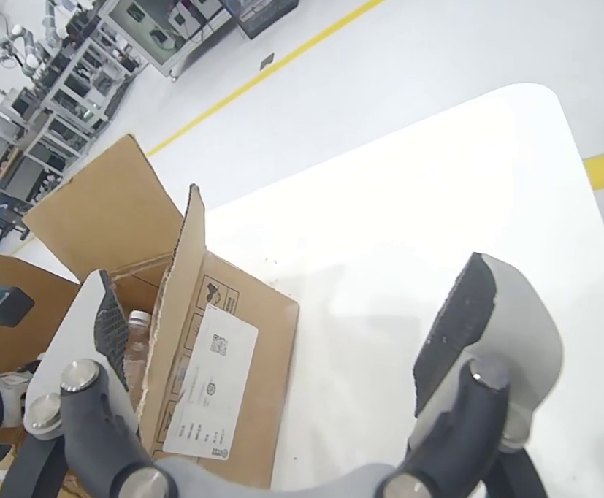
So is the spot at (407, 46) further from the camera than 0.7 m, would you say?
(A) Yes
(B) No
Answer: (A)
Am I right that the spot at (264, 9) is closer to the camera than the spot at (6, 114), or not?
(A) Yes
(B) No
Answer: (A)
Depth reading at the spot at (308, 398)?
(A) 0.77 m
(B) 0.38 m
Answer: (B)
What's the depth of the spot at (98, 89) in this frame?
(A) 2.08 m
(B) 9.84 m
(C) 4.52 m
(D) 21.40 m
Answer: (C)
